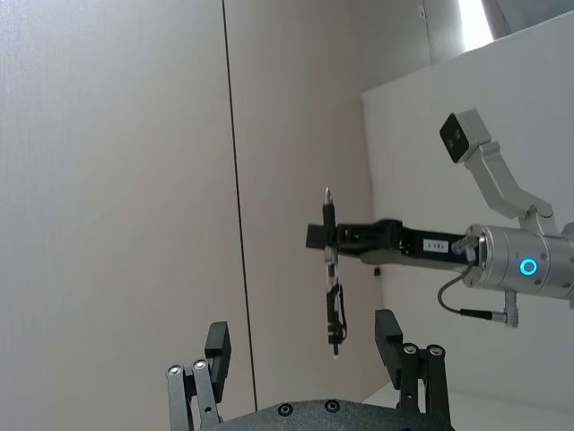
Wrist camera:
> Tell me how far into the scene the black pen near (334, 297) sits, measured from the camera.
about 30.7 cm
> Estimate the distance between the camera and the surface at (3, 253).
about 32.5 cm
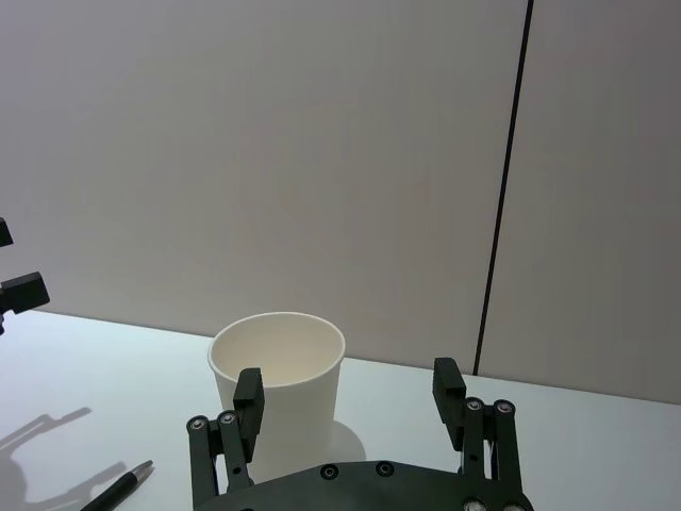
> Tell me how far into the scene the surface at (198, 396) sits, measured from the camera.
about 41.0 cm
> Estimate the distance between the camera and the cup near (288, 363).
about 31.8 cm
